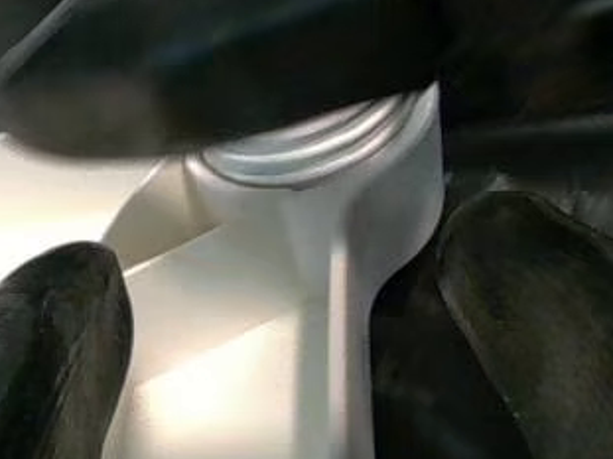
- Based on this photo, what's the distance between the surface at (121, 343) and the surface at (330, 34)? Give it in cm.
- 5 cm
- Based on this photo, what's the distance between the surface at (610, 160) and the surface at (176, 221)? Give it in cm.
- 9 cm
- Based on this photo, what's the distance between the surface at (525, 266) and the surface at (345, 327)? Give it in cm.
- 4 cm
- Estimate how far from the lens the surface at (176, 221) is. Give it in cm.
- 15 cm
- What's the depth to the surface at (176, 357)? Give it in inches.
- 6 in
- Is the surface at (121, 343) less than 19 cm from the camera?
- Yes
